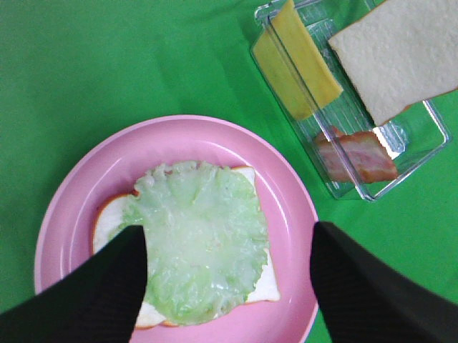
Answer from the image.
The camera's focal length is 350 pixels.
Seen from the wrist camera, if a straight sideways move brings the gripper against the bread near <396, 53>, which side of the bread near <396, 53>, left or right, gets touched?
A: right B: left
B: left
Turning the photo 90 degrees so its left edge becomes the bottom, would the bacon near <368, 155> be below or above the gripper?
A: below B: above
B: above
If a tag for the gripper must sit beside it facing away from the bacon near <368, 155>, should it go on the gripper's right or left side?
A: right B: left
B: left
Suppose the photo is turned upside down. Does the bacon near <368, 155> end up nearer the bottom than the bread near <396, 53>?
A: no B: yes
A: no
If this image loads line by line from the bottom up, which of the bread near <396, 53> or the bacon near <368, 155> appears on screen first?
A: the bacon B: the bread
A: the bacon
